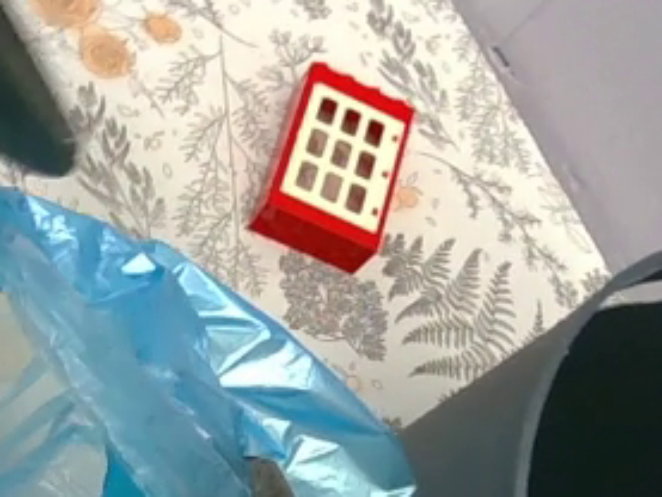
more distant: the spot at (299, 156) or the spot at (495, 44) ... The spot at (495, 44)
the spot at (34, 132) distance from the spot at (271, 13) ... 42.2 cm
the spot at (553, 103) depth ... 60.9 cm
depth of the spot at (34, 132) ... 16.5 cm
depth reading for the spot at (166, 495) ... 11.8 cm
the spot at (271, 13) camera range ... 57.0 cm
camera range to the spot at (321, 96) ... 51.7 cm
